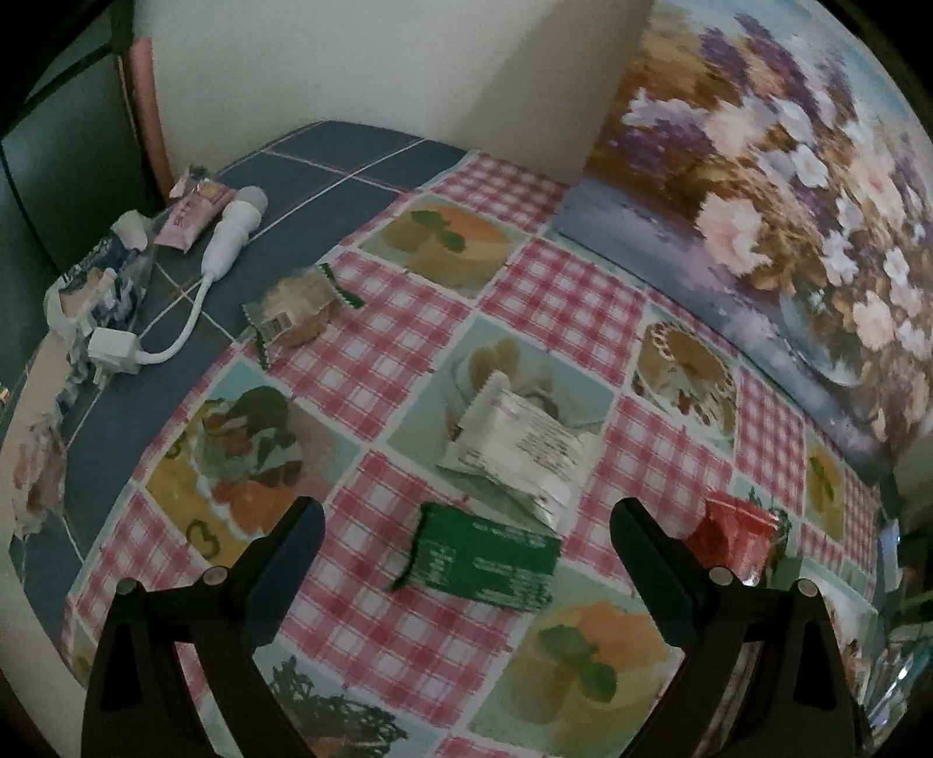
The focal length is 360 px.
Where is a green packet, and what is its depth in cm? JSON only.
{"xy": [483, 556], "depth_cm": 16.0}
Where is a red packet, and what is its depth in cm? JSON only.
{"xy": [737, 534], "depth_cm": 15.5}
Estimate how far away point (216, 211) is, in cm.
27.1
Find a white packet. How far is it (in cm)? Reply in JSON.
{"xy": [518, 449], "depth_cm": 19.4}
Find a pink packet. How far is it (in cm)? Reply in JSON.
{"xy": [195, 212], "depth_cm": 24.7}
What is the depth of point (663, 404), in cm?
24.5
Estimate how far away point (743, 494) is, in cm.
22.0
